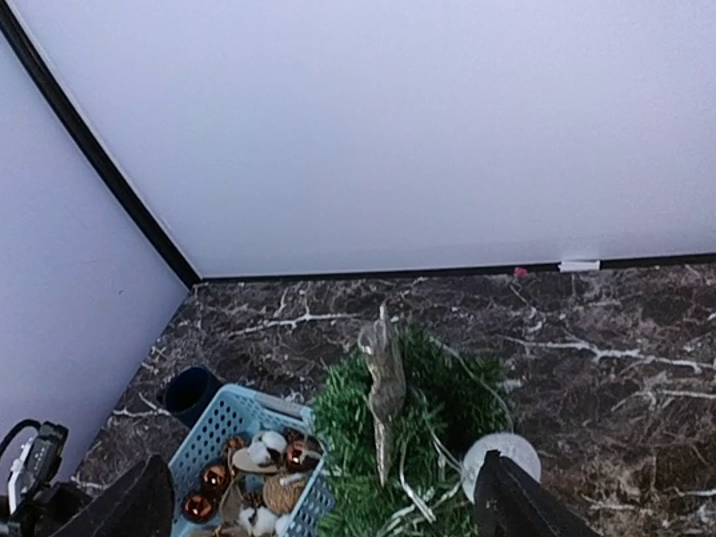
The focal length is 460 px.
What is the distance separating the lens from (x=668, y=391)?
17.19 inches

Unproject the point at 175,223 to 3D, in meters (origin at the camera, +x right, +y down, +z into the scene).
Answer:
(-0.390, -0.096, 0.920)

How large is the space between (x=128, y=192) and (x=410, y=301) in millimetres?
629

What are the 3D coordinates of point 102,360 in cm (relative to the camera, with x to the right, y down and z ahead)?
(-52.2, 19.4, 82.3)

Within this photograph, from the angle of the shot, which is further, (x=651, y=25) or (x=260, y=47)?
(x=260, y=47)

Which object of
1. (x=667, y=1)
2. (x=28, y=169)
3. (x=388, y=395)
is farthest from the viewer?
(x=28, y=169)

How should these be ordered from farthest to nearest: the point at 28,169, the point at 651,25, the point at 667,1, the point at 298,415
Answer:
the point at 28,169, the point at 298,415, the point at 651,25, the point at 667,1

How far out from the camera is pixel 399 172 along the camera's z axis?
0.653 metres

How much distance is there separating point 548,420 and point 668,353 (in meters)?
0.175

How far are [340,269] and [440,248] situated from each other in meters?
0.209

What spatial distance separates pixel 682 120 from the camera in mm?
446

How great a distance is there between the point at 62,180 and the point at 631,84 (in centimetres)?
96.1

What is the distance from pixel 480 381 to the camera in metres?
0.312

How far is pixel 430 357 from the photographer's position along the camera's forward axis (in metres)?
0.306

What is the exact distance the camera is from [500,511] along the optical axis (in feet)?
0.281

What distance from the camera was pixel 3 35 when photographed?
2.004ft

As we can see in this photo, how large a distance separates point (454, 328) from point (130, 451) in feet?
1.901

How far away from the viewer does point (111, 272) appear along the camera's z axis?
85.7 centimetres

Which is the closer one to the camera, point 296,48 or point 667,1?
point 667,1

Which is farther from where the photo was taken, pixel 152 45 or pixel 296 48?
pixel 152 45

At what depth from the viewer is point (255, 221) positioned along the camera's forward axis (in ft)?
2.730

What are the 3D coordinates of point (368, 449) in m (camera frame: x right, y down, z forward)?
(0.008, 0.111, 0.266)

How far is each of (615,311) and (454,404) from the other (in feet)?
1.235
